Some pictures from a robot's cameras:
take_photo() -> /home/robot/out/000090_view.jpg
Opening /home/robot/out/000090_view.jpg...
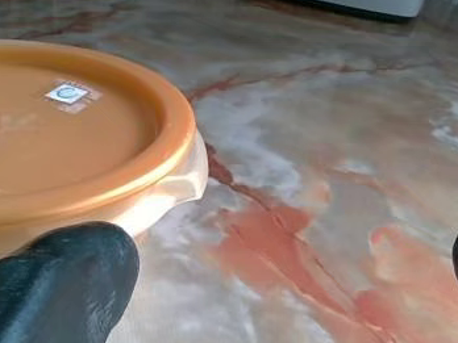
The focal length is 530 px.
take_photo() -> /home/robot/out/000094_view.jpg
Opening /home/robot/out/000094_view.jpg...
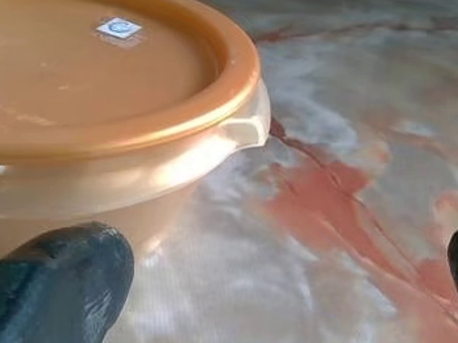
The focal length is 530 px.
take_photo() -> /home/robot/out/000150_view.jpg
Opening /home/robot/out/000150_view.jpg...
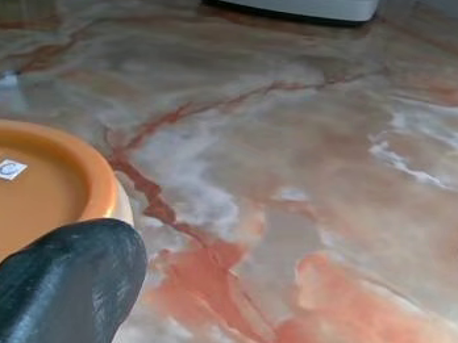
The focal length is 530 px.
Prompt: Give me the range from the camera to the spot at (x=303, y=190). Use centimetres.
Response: The camera's distance to the spot at (x=303, y=190) comes out to 34.2 cm.

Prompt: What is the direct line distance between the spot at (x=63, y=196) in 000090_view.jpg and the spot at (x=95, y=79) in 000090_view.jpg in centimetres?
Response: The distance of the spot at (x=63, y=196) in 000090_view.jpg from the spot at (x=95, y=79) in 000090_view.jpg is about 9.3 cm.

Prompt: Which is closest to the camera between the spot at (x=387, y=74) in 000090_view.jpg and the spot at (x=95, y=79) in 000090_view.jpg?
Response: Comparing how far the spot at (x=387, y=74) in 000090_view.jpg and the spot at (x=95, y=79) in 000090_view.jpg are from the camera, the nearer is the spot at (x=95, y=79) in 000090_view.jpg.

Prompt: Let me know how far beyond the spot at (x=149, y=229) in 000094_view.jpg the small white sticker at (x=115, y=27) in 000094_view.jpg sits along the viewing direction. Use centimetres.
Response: With the spot at (x=149, y=229) in 000094_view.jpg set to zero depth, the small white sticker at (x=115, y=27) in 000094_view.jpg sits at 3.6 cm.

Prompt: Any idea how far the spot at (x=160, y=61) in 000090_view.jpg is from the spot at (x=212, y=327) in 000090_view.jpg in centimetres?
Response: Straight-line distance, the spot at (x=160, y=61) in 000090_view.jpg to the spot at (x=212, y=327) in 000090_view.jpg: 26.8 cm.

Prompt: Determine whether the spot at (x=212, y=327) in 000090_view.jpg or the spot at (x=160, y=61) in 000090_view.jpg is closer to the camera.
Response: Between the spot at (x=212, y=327) in 000090_view.jpg and the spot at (x=160, y=61) in 000090_view.jpg, the one more in the foreground is the spot at (x=212, y=327) in 000090_view.jpg.

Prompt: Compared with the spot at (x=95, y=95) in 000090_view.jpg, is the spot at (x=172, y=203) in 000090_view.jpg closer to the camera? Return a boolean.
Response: True

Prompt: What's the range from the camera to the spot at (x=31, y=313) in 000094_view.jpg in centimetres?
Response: The picture puts the spot at (x=31, y=313) in 000094_view.jpg at a depth of 6.5 cm.

